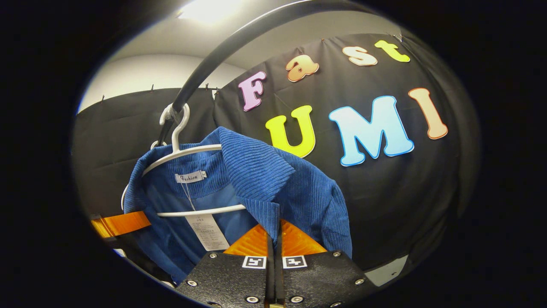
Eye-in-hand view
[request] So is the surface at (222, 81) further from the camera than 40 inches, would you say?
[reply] Yep
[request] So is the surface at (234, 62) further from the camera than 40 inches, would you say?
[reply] Yep
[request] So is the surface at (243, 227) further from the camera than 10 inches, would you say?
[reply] Nope
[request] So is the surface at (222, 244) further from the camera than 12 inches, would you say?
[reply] Nope
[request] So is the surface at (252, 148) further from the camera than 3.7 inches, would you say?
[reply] Yep
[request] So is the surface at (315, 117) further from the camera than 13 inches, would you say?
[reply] Yep
